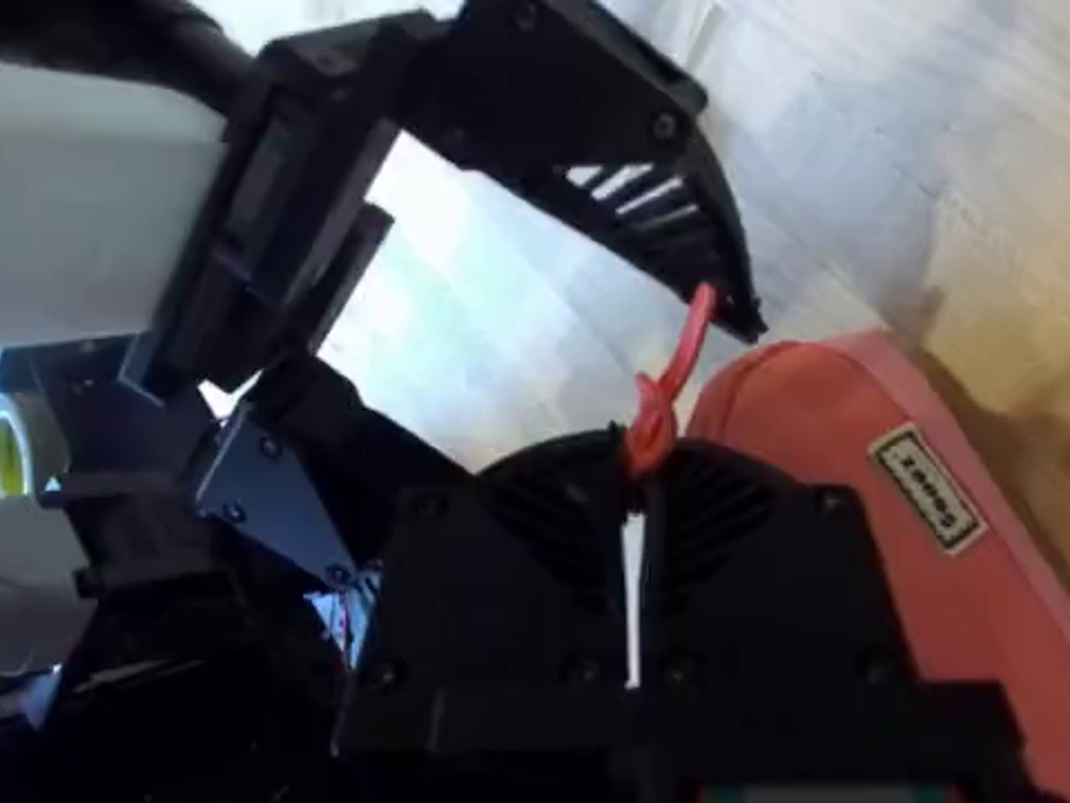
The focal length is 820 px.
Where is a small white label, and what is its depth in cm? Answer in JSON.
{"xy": [899, 449], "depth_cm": 23.0}
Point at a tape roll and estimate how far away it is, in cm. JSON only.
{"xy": [27, 456], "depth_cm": 67.8}
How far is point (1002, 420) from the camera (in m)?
0.267
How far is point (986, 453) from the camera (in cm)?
27.0
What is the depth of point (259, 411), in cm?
22.6
